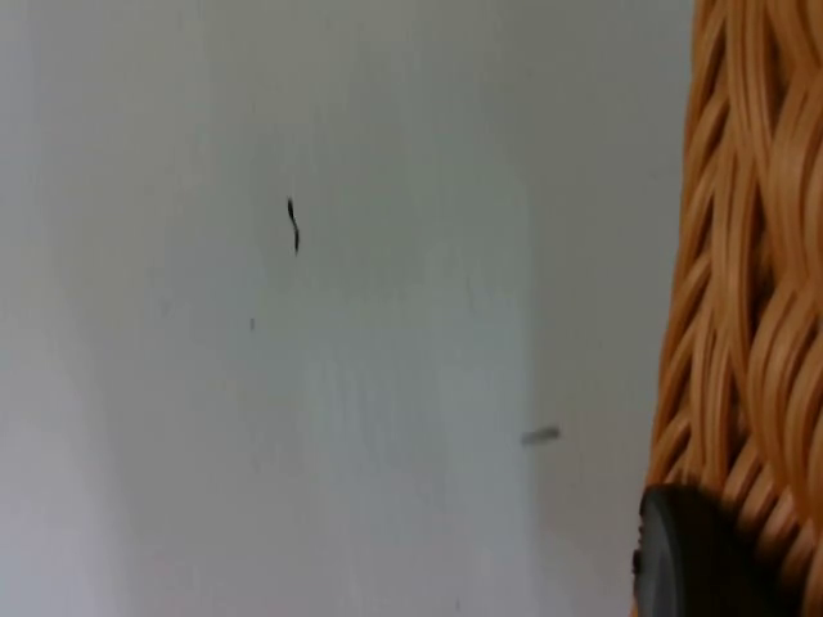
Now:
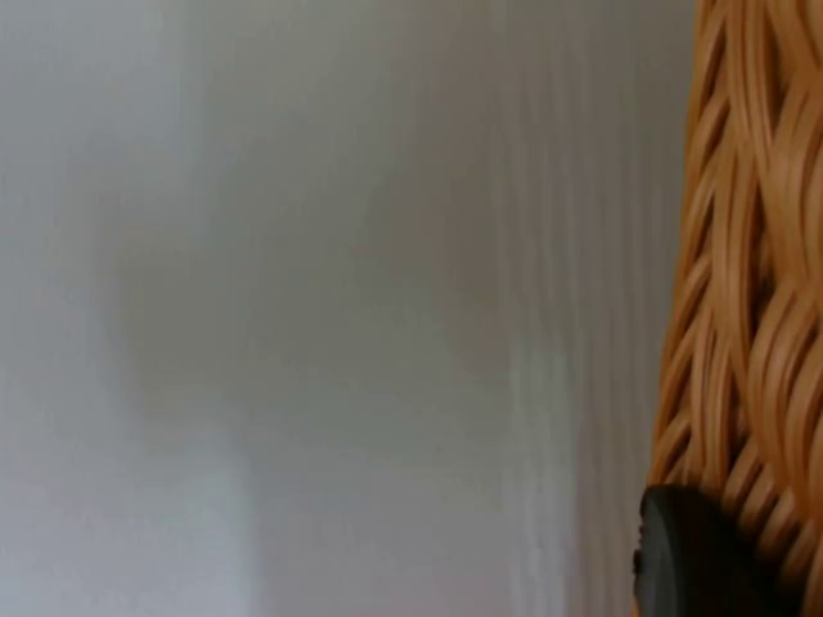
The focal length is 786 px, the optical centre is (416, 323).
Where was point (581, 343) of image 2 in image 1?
out of view
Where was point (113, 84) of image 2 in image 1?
out of view
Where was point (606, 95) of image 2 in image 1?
out of view
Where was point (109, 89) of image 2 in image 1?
out of view
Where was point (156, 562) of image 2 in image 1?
out of view
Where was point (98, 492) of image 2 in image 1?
out of view
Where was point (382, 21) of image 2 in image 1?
out of view
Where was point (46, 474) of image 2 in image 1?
out of view
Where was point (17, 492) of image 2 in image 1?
out of view
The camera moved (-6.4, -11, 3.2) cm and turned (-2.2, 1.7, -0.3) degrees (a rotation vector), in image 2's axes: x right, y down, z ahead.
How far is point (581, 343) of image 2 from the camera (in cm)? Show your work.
In image 1: out of view, so can't triangulate
Depth by eye ≈ 15.8 cm
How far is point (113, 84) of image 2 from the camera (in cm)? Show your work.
In image 1: out of view, so can't triangulate
Depth by eye ≈ 12.0 cm
